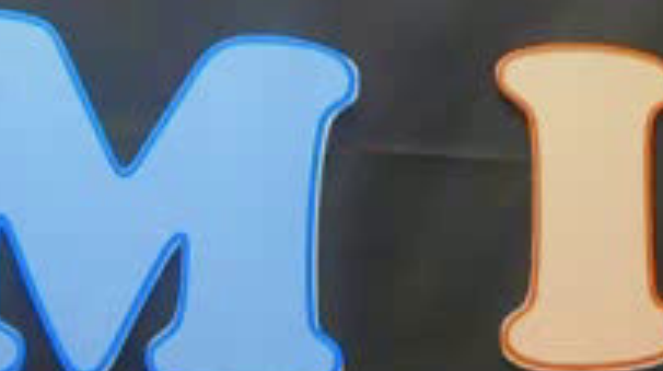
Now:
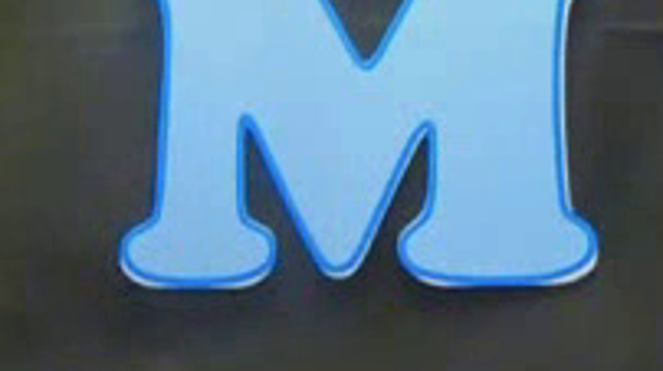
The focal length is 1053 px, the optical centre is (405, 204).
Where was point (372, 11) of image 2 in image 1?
[134, 117]
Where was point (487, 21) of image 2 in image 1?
[247, 134]
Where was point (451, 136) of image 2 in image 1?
[203, 248]
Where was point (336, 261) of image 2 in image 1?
[83, 366]
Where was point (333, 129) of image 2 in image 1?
[86, 234]
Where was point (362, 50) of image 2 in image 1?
[121, 156]
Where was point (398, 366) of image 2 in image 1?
out of view
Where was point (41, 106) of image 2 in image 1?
out of view
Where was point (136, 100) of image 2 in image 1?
out of view
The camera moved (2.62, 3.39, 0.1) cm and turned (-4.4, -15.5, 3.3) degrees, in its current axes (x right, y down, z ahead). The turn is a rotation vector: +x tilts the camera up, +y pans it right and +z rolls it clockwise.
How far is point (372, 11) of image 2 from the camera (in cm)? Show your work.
Same point in image 1: (134, 117)
Lens distortion: too large to triangulate
Depth ≈ 74.6 cm
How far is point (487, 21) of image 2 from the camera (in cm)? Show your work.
Same point in image 1: (247, 134)
Lens distortion: too large to triangulate
Depth ≈ 74.9 cm
